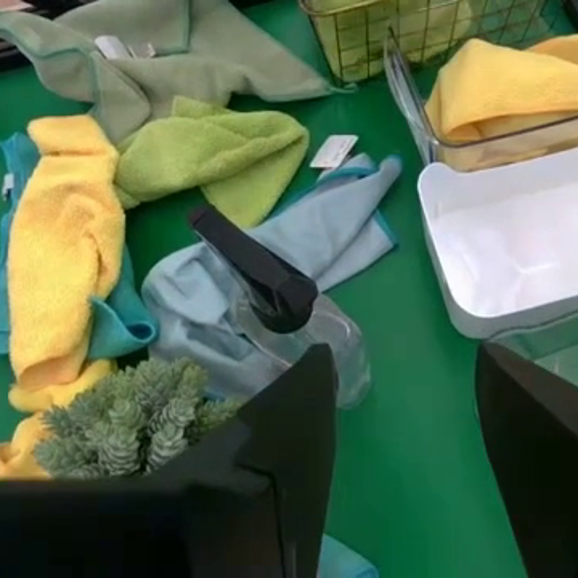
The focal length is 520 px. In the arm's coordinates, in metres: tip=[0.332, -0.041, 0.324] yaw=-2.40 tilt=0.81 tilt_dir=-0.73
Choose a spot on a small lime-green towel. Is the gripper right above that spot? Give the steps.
Small lime-green towel: at (217, 150)
Where the gripper would land: (410, 492)
Offset right in the picture: about -0.168 m
Offset up in the picture: about 0.302 m
Picture right, in the arm's axes = (cos(yaw), sin(yaw)) = (cos(-2.40), sin(-2.40)) = (-0.737, -0.675)
Picture up, in the arm's axes = (-sin(yaw), cos(yaw)) = (0.675, -0.737)
Move = offset right * picture right + offset up * picture up = -0.168 * (-0.737, -0.675) + 0.302 * (0.675, -0.737) = (0.328, -0.109) m
Target = tip + move = (0.332, -0.041) + (0.328, -0.109) = (0.660, -0.150) m
Distance to move = sqrt(0.328^2 + (-0.109)^2) = 0.346 m
Lined up (within 0.02 m)? 0.346 >= 0.02, so no
